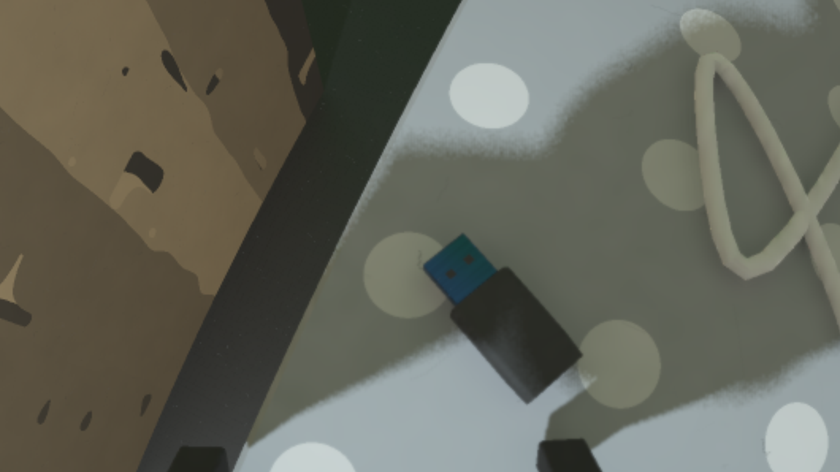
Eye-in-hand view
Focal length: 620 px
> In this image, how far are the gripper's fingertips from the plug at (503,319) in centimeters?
4.0 centimeters
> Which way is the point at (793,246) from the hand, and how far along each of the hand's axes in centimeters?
Right: 10.6 centimeters, up: 4.3 centimeters and forward: 2.2 centimeters
